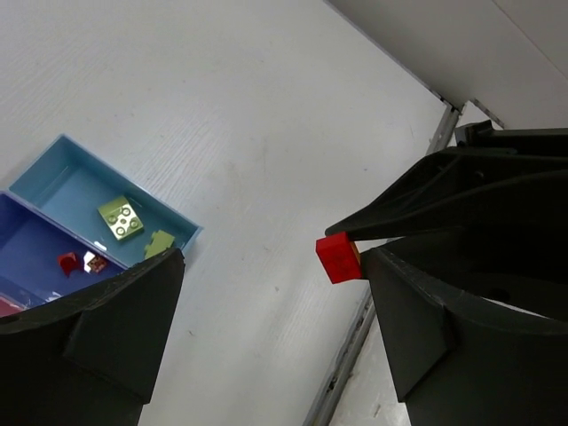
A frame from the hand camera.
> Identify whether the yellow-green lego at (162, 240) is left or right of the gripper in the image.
Left.
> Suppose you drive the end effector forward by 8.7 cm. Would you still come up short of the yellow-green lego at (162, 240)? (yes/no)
Yes.
